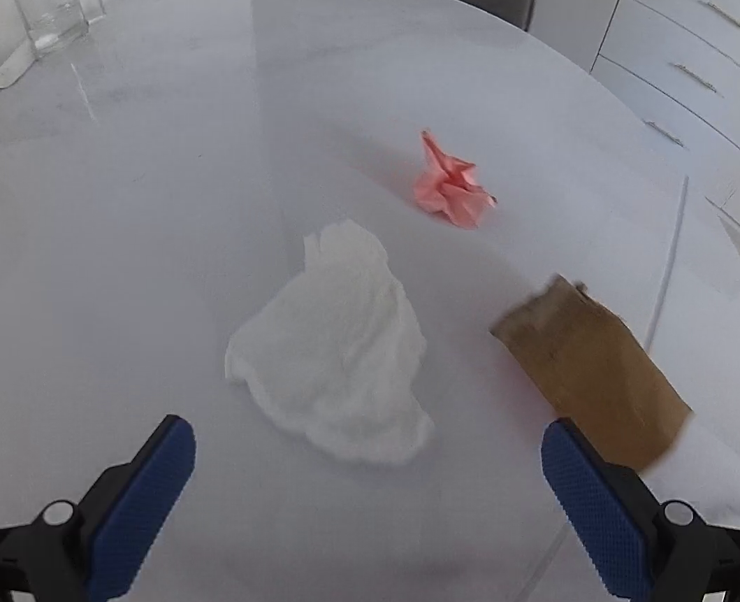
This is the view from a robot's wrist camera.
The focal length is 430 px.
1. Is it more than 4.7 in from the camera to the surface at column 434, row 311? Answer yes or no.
yes
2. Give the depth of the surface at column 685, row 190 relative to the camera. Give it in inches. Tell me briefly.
About 12 in from the camera.
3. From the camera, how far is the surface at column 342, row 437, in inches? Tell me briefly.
Approximately 7 in.
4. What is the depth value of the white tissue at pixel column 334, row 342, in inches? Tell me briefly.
Close to 7 in.
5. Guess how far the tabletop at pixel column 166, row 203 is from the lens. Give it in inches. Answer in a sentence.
It's about 10 in away.
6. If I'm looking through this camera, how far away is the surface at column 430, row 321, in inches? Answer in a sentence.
The surface at column 430, row 321 sits about 8 in away.
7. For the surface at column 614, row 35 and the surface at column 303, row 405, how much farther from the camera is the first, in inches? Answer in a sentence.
That's about 41 in.
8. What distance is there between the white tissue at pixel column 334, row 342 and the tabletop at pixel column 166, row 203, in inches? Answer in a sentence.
I'd say 6 in.
